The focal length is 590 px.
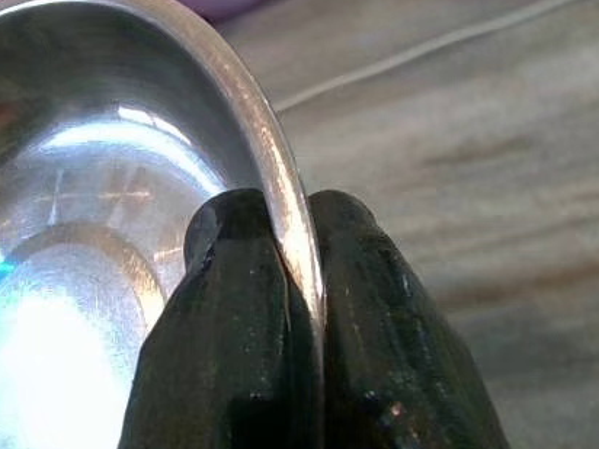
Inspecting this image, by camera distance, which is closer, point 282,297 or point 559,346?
point 282,297

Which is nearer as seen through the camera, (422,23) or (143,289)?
(143,289)

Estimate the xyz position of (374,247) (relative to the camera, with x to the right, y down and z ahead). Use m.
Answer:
(0.009, 0.003, 0.076)

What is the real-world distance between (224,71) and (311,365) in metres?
0.047

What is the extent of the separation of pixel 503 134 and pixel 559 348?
9.4cm

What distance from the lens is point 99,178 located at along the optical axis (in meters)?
0.148

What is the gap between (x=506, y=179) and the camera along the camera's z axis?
0.203 metres

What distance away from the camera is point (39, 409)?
138 millimetres

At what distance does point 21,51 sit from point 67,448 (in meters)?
0.092

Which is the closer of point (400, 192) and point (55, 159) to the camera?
point (55, 159)

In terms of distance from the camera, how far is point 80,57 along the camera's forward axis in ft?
0.435

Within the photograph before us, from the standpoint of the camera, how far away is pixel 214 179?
0.130 meters

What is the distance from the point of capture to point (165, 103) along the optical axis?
133 millimetres

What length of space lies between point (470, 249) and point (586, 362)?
0.155ft

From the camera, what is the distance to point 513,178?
0.664 feet

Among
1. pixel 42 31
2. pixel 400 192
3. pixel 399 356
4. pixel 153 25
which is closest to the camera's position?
pixel 399 356

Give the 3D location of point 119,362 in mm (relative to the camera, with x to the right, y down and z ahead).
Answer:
(-40, 30, 130)

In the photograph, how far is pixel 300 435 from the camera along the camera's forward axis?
0.068 metres

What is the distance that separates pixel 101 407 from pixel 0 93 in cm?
8.3

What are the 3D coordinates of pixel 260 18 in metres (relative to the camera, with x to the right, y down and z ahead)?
(-0.026, -0.140, 0.391)

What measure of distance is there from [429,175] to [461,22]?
4.70 inches

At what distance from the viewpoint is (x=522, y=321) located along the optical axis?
0.161m

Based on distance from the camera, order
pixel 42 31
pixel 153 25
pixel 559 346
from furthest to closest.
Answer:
pixel 559 346 → pixel 42 31 → pixel 153 25
